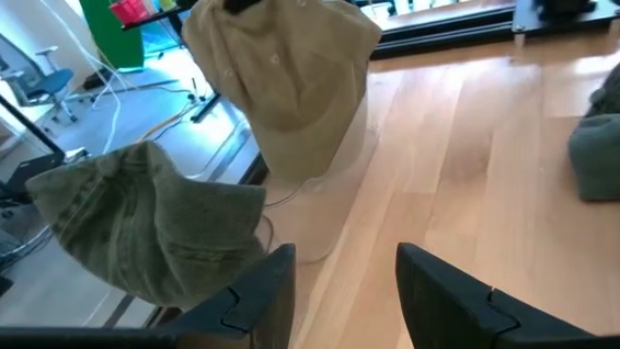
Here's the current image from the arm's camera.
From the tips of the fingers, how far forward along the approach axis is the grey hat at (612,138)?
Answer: 202 mm.
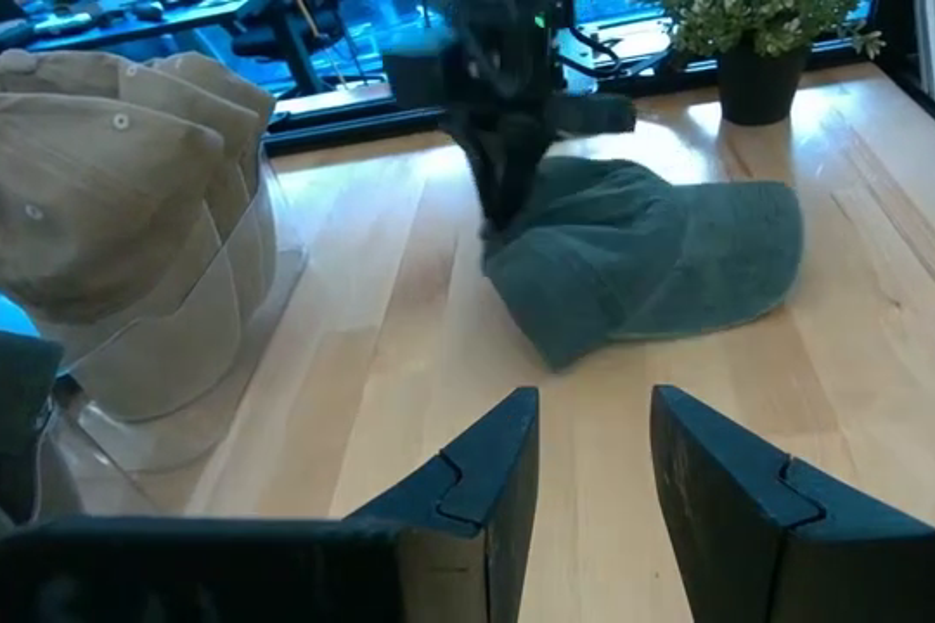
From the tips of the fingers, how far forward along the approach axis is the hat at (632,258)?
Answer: 246 mm.
